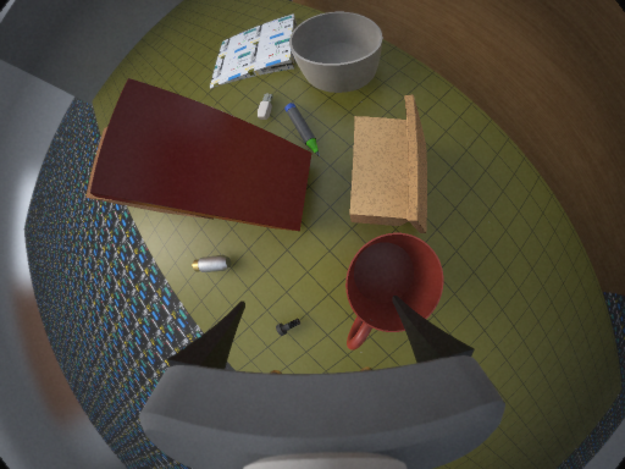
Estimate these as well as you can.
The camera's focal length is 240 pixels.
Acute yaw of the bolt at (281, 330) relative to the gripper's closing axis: 28°
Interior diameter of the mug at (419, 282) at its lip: 75 mm
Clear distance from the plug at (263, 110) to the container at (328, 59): 52 mm
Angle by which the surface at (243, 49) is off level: 8°
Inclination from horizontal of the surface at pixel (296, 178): 57°
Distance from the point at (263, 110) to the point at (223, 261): 204 mm
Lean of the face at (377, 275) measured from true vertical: 90°
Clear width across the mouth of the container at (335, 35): 112 mm
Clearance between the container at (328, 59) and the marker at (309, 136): 40 mm
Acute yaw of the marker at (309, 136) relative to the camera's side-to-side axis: 63°
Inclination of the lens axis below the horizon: 79°
